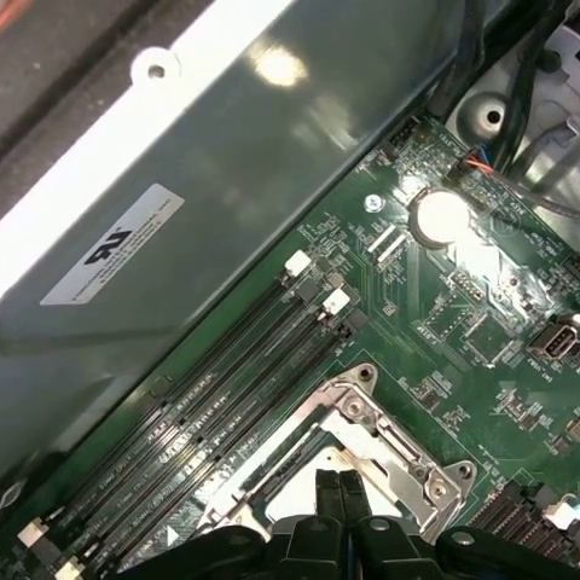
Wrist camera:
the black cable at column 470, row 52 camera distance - 5.6 inches.
